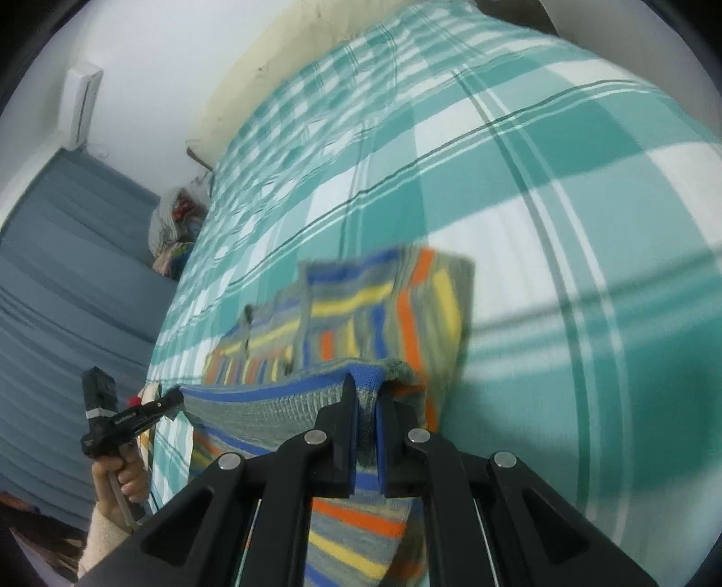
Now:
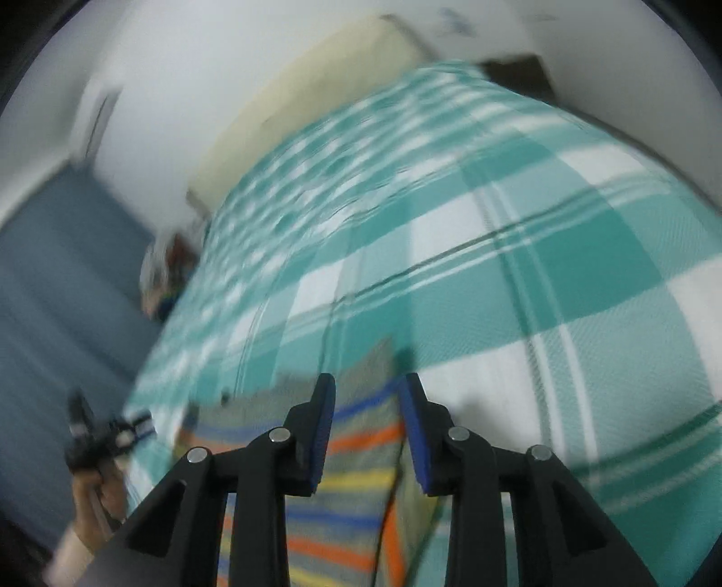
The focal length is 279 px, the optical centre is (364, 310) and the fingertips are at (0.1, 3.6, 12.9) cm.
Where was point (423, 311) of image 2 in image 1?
[431, 187]
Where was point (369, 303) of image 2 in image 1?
[382, 192]
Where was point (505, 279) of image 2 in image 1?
[501, 153]
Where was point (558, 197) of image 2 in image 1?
[546, 95]
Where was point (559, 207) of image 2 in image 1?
[547, 101]
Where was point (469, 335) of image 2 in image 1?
[474, 197]
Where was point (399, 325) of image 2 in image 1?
[411, 202]
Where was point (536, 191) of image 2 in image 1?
[526, 92]
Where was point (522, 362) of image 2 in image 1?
[524, 211]
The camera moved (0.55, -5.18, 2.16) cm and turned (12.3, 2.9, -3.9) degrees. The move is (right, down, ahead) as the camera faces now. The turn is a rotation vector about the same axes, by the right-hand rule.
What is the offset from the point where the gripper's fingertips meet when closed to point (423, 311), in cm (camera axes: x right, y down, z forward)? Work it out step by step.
Match in image 1: (431, 187)
Lens distortion: too large to triangulate
Depth by eye: about 20.9 cm
Right of the camera = (x - centre x) * depth / focal length = (423 - 364) * 20.9 / 279 = 4.4 cm
Down from the camera = (y - centre y) * depth / focal length = (311 - 310) * 20.9 / 279 = 0.1 cm
Offset = (right, down, depth) - fingertips = (4.4, 0.1, 20.9) - (0.1, 3.6, 12.9) = (4.3, -3.5, 8.0) cm
If I closed now, would that point be between the fingertips? no
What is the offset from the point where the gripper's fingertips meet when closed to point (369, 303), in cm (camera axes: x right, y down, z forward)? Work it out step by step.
Match in image 1: (382, 192)
Lens distortion: too large to triangulate
Depth by eye: about 25.6 cm
Right of the camera = (x - centre x) * depth / focal length = (369 - 364) * 25.6 / 279 = 0.5 cm
Down from the camera = (y - centre y) * depth / focal length = (303 - 310) * 25.6 / 279 = -0.6 cm
Offset = (right, down, depth) - fingertips = (0.5, -0.6, 25.6) - (0.1, 3.6, 12.9) = (0.4, -4.2, 12.7) cm
If I closed now, would that point be between the fingertips? no
